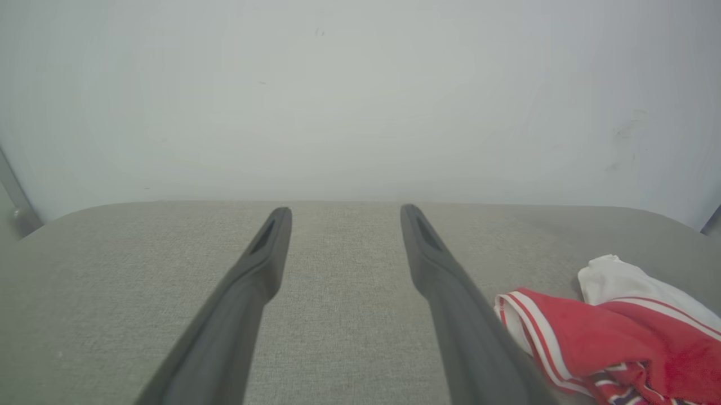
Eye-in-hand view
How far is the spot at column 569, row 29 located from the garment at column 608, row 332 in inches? 24in
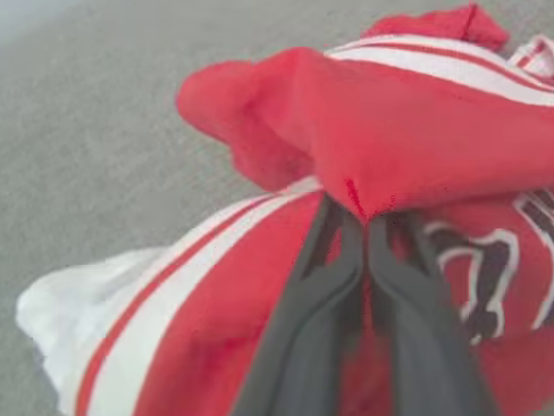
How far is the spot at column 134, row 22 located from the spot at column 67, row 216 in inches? 5in
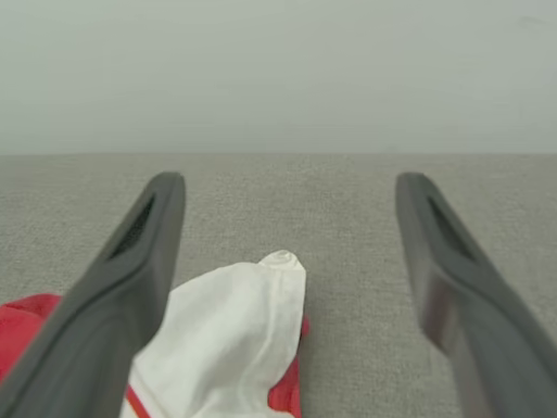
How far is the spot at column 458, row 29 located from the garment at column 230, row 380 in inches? 19in
